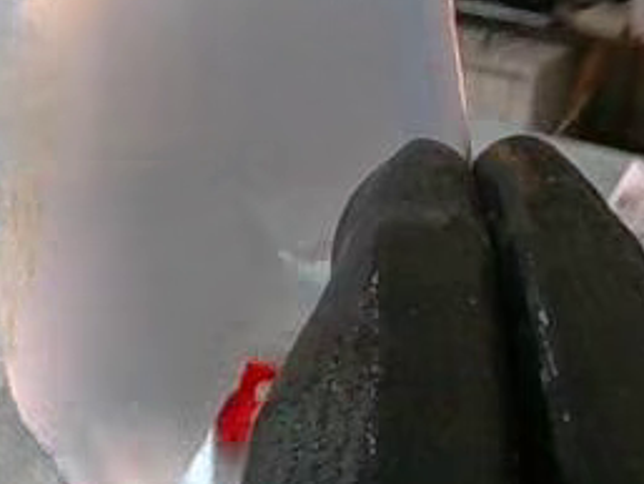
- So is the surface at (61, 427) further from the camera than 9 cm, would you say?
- yes
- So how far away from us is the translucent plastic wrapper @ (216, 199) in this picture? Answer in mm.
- Estimated at 146 mm.
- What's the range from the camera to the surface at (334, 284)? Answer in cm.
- I'd say 7.4 cm.
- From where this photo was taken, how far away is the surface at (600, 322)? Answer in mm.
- About 66 mm from the camera.
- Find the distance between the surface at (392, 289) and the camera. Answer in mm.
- 68 mm, roughly.
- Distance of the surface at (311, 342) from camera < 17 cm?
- yes
